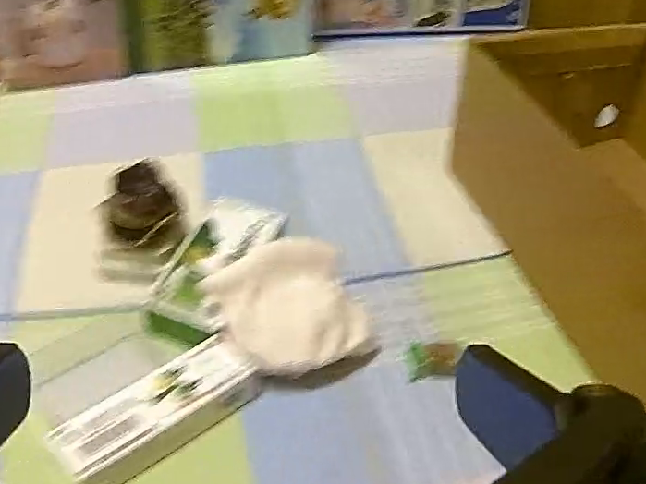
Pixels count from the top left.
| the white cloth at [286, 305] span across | 3 in. |
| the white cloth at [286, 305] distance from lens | 16 in. |
